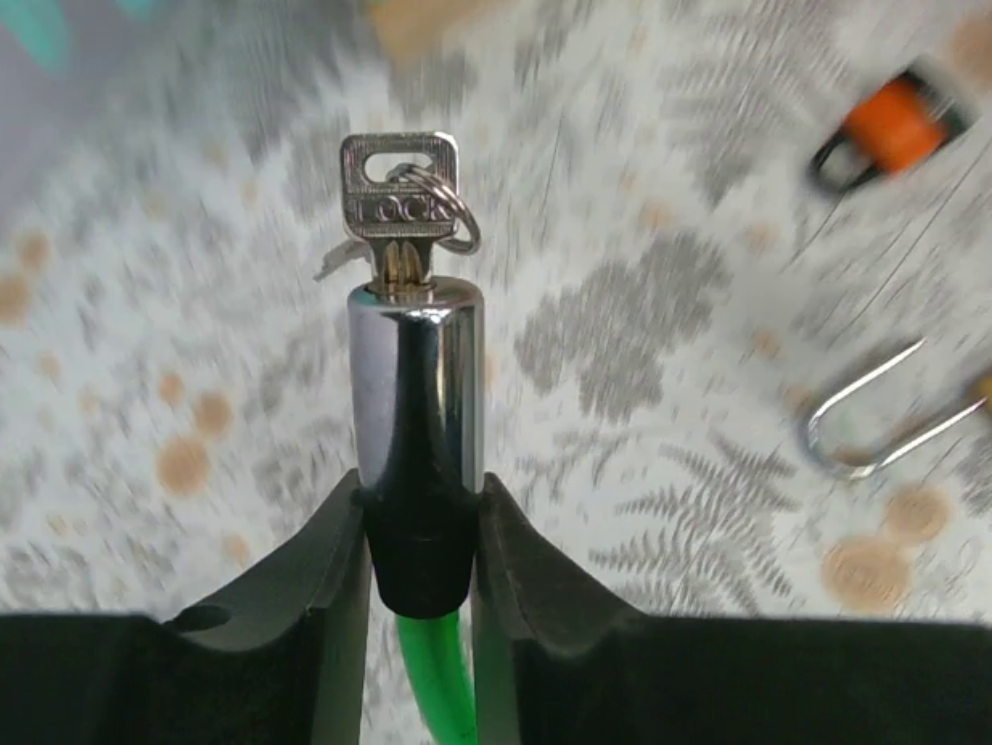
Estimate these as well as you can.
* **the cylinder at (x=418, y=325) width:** 2.1 cm.
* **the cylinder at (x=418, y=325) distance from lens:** 10.4 cm.
